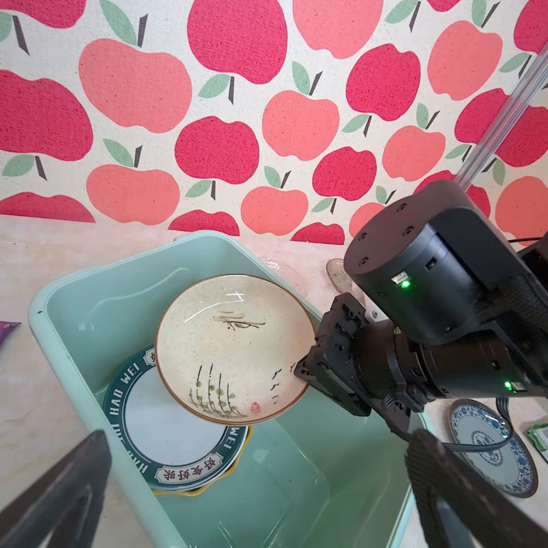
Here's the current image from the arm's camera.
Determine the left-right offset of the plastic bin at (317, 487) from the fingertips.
Right: 8.1 cm

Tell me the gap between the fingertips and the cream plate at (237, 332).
27.5 cm

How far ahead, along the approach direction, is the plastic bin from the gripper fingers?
18.5 cm

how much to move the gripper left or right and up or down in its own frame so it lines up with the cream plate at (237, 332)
Left: 2.3 cm, down: 14.0 cm

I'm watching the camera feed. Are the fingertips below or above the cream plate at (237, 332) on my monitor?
Below

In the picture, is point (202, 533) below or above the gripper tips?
Below

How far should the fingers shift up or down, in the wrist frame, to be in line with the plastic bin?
Down: 34.7 cm

